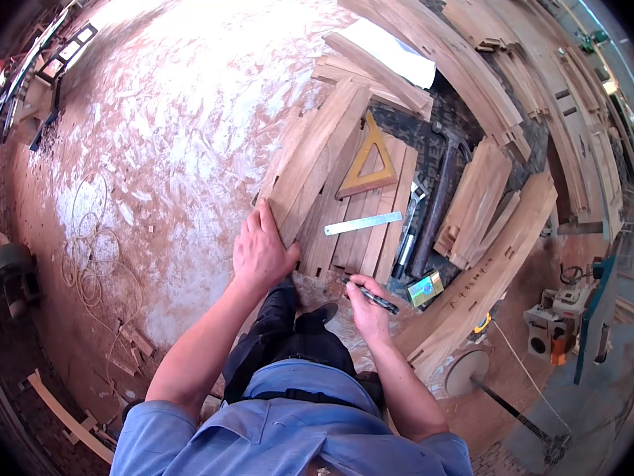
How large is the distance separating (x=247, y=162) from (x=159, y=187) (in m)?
0.559

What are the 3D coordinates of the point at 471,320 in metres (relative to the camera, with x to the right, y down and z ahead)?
(0.369, 0.195, 0.473)

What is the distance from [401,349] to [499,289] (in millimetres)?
292

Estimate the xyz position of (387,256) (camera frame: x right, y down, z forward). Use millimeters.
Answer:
(151, 40, 508)

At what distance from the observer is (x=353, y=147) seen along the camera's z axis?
50.2 cm

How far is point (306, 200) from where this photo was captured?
434 millimetres

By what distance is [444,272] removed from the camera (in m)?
0.567

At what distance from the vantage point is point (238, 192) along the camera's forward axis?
4.029 ft

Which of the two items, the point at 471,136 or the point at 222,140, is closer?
the point at 471,136

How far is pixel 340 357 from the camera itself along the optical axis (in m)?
0.533

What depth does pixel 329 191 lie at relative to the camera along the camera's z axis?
50.0cm

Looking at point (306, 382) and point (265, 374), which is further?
point (265, 374)

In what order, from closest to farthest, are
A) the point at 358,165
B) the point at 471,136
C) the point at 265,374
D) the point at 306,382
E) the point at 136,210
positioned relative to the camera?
the point at 306,382 < the point at 265,374 < the point at 358,165 < the point at 471,136 < the point at 136,210

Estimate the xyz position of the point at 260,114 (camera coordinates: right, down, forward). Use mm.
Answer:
(-317, -696, 1221)

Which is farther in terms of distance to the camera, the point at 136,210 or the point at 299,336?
the point at 136,210

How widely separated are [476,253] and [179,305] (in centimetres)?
143.9

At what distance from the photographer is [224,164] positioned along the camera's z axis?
1.216 metres

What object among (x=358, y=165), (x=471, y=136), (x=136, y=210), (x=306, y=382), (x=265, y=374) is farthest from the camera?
(x=136, y=210)

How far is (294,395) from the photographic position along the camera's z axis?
0.300 metres

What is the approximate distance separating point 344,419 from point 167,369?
242 mm

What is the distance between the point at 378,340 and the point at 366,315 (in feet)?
0.160

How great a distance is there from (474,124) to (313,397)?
0.818 meters

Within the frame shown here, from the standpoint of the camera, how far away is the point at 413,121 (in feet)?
1.828
